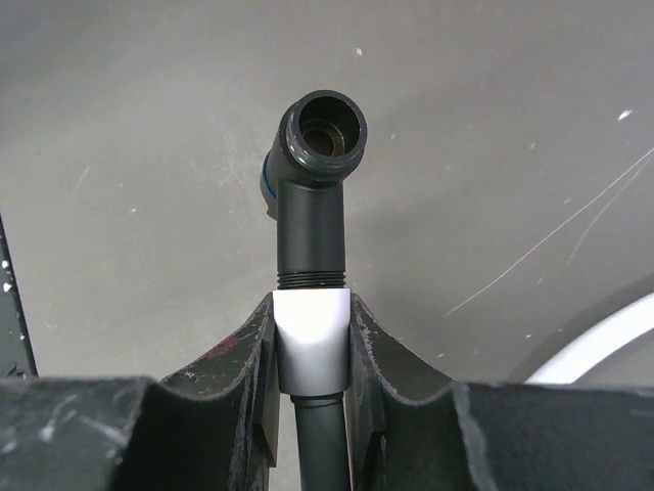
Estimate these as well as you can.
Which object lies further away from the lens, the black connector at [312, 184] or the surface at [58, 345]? The surface at [58, 345] is deeper.
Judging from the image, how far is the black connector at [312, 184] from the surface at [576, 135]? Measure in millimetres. Looks like 195 mm.
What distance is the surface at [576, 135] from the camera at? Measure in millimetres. That's 227 mm.
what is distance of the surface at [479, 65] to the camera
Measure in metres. About 0.244 m.
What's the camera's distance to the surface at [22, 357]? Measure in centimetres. That's 27.2 cm.
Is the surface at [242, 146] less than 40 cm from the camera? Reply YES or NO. YES.
